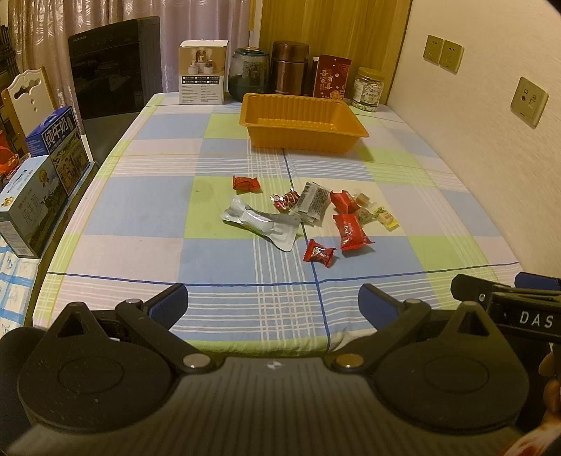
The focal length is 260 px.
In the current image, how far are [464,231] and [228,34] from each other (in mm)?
1571

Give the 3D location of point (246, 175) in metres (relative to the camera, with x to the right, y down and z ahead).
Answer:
(-0.049, -0.087, 0.476)

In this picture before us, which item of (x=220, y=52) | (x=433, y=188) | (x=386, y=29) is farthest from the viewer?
(x=386, y=29)

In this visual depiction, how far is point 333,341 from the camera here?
0.27 m

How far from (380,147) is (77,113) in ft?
3.69

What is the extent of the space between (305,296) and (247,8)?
1585 millimetres

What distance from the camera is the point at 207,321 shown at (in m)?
0.28

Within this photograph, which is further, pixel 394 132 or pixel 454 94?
pixel 394 132

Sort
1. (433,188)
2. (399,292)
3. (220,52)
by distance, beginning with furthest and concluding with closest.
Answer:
(220,52) → (433,188) → (399,292)

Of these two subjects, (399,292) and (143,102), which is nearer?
(399,292)

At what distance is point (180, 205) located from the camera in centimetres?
40.0

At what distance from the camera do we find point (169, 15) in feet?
3.69

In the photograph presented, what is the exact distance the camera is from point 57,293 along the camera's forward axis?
255mm

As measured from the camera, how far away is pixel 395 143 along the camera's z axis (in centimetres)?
64.7

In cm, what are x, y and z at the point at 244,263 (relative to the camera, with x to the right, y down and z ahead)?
(-3.8, 5.3, 33.8)

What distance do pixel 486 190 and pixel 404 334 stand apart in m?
0.64

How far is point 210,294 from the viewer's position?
0.982 ft

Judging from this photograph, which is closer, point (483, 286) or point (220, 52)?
point (483, 286)

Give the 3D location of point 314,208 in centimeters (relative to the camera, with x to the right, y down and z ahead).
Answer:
(6.3, -2.2, 39.7)

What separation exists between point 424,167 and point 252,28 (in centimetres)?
92.4

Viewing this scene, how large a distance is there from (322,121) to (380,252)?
0.44 metres

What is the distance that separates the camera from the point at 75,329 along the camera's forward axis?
68mm

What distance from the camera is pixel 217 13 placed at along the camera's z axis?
115.2cm
